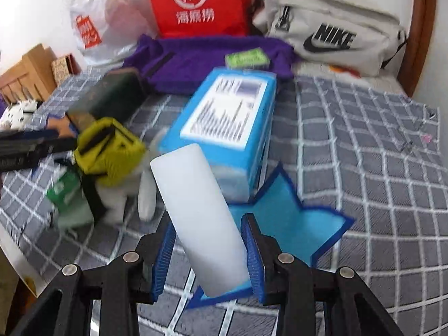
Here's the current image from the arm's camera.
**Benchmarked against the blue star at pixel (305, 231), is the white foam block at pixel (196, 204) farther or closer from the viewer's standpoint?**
closer

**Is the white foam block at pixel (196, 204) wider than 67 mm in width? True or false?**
false

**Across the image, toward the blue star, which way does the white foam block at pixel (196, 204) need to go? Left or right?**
right

